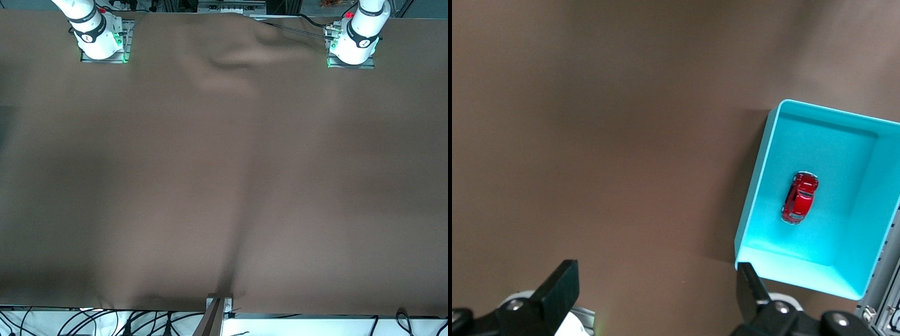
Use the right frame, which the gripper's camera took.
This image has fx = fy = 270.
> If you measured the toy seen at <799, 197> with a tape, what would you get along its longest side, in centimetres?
That's around 10.2 centimetres.
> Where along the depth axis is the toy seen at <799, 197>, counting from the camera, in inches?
19.7 inches from the camera.
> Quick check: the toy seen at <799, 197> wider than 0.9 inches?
Yes
